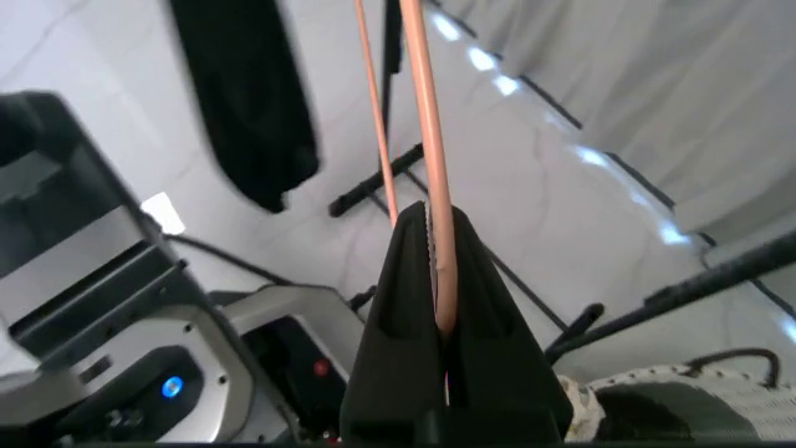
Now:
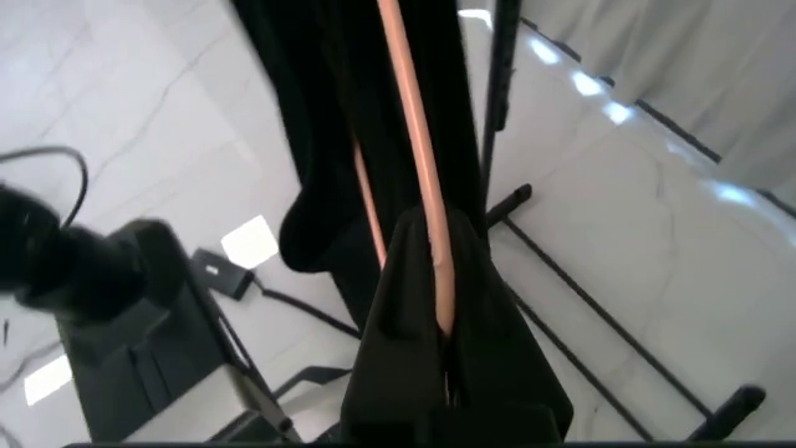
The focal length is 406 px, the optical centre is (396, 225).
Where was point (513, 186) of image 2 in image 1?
[413, 142]
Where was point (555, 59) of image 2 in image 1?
[456, 35]
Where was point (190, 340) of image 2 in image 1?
[87, 190]
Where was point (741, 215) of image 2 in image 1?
[597, 173]
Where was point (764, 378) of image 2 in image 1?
[606, 296]
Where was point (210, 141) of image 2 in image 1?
[105, 86]
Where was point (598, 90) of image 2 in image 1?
[491, 65]
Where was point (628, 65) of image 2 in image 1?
[513, 43]
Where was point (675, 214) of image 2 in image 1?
[547, 171]
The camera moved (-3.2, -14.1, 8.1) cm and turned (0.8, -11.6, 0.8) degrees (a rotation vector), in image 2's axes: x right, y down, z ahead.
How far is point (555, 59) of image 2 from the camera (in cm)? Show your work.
Same point in image 1: (456, 35)
Lens distortion: small
Corrected for the turn = (456, 35) rotated by (-0.8, 11.6, -0.8) degrees = (540, 31)
Disparity in y = 31 - 59 = -28 px
Pixels from centre = 31 - 225 = -194 px
Depth = (focal length × move down - pixels from centre × move ahead) / disparity = (406 × (-14.1) - (-194) × 8.1) / (-28) = (-5724.6 - (-1571.4)) / (-28) = -4153.2 / (-28) = 148.3 cm
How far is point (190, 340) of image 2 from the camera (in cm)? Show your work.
Same point in image 1: (87, 190)
Lens distortion: small
Corrected for the turn = (87, 190) rotated by (-0.8, 11.6, -0.8) degrees = (201, 203)
Disparity in y = 203 - 340 = -137 px
Pixels from centre = 203 - 225 = -22 px
Depth = (focal length × move down - pixels from centre × move ahead) / disparity = (406 × (-14.1) - (-22) × 8.1) / (-137) = (-5724.6 - (-178.2)) / (-137) = -5546.4 / (-137) = 40.5 cm
